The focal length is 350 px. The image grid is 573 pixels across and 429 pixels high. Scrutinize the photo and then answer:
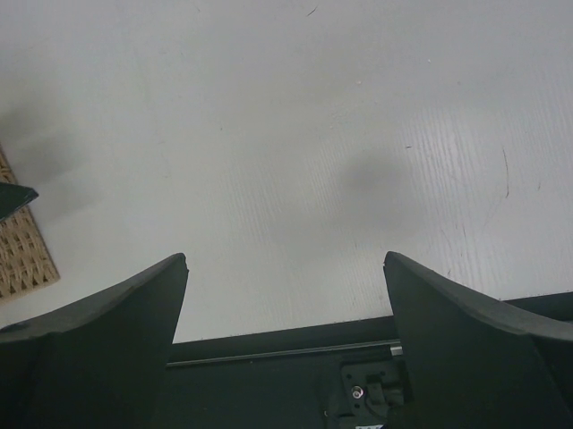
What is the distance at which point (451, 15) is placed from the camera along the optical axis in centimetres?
33.1

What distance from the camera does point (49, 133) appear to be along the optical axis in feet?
1.587

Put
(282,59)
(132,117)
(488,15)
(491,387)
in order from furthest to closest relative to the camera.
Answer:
1. (132,117)
2. (282,59)
3. (488,15)
4. (491,387)

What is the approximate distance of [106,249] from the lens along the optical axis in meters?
0.492

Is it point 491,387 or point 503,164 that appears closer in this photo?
point 491,387

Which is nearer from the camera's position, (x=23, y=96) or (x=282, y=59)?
(x=282, y=59)

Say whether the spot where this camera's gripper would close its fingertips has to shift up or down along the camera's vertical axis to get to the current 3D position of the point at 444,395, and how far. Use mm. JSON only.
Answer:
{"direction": "down", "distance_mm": 30}

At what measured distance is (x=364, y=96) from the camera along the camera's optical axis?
36.5cm

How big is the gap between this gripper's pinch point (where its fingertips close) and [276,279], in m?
0.286

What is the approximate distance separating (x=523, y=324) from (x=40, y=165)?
59.5 cm

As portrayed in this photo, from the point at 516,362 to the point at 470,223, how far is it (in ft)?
1.083

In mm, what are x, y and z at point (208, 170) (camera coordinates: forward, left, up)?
(429, 97, 60)

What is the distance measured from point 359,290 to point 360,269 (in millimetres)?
25

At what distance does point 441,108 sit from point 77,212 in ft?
1.599

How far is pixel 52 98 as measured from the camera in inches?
18.64

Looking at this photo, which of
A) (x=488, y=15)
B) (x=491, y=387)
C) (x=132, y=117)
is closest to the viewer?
(x=491, y=387)

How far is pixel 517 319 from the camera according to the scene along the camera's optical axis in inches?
2.99

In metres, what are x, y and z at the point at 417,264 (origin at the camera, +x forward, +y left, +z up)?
(0.125, -0.047, -0.017)

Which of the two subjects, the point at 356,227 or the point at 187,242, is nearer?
the point at 356,227

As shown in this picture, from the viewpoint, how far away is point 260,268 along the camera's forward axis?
43.3cm

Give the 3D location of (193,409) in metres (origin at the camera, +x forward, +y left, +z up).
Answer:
(0.492, 0.133, -0.271)

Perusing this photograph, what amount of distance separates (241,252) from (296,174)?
0.120m

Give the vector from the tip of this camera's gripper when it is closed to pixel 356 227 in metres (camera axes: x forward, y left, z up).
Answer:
(0.242, -0.079, 0.008)

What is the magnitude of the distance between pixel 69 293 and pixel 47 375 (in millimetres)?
546

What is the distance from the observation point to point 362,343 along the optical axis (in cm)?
41.5

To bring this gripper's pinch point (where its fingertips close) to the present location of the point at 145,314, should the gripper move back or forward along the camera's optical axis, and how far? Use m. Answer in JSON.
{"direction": "back", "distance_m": 0.043}

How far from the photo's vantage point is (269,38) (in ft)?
1.251
